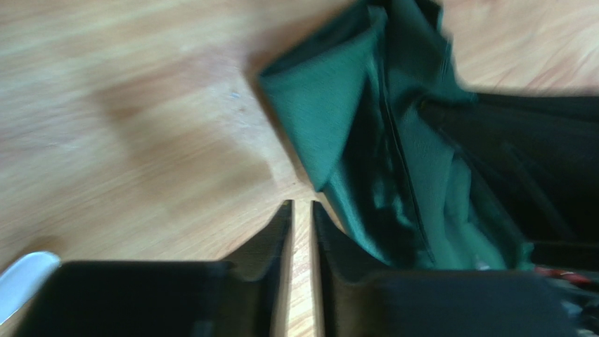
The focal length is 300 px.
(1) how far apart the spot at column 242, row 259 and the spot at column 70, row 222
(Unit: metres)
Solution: 0.095
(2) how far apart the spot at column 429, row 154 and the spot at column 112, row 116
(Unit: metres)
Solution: 0.148
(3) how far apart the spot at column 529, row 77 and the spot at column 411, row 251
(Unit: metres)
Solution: 0.194
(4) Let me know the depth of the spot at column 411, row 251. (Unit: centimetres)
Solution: 21.0
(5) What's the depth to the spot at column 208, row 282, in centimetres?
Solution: 3.9
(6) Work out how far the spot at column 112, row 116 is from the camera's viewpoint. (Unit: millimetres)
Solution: 122
